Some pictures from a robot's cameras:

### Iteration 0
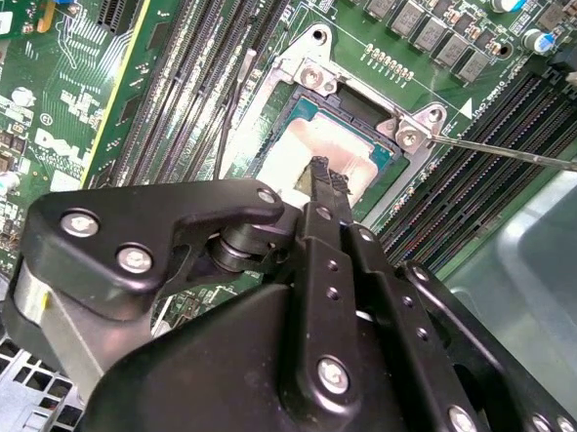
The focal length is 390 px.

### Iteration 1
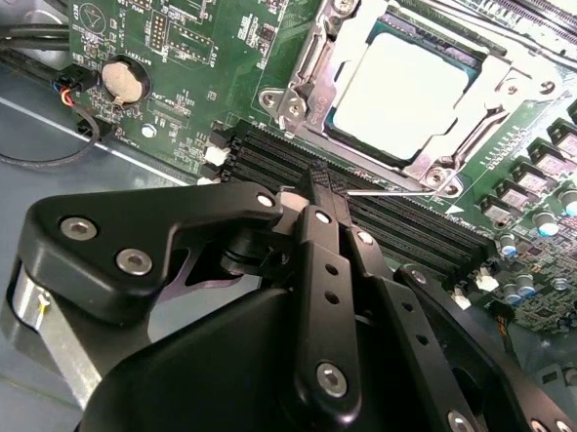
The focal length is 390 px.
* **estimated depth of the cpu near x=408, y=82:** 0.146 m.
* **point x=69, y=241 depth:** 0.069 m.
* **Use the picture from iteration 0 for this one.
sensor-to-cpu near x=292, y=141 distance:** 0.157 m.
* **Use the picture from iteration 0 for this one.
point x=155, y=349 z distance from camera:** 0.059 m.
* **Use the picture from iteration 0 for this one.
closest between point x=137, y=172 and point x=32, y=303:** Point x=32, y=303.
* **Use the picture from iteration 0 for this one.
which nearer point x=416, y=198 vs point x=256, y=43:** Point x=256, y=43.
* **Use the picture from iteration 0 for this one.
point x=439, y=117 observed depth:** 0.157 m.
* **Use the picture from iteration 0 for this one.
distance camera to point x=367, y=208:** 0.179 m.
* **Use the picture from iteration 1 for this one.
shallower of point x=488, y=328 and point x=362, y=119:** Point x=362, y=119.
